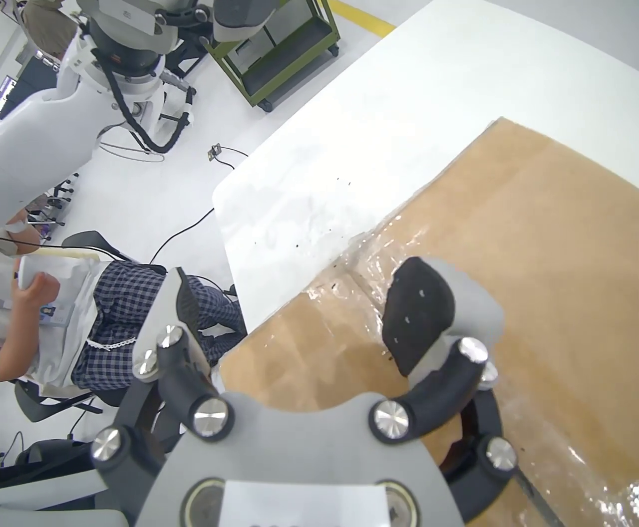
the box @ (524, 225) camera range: 101 mm
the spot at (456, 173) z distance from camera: 121 mm
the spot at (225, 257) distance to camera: 1276 mm
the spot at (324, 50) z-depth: 1336 mm
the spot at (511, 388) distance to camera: 91 mm
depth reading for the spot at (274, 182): 420 mm
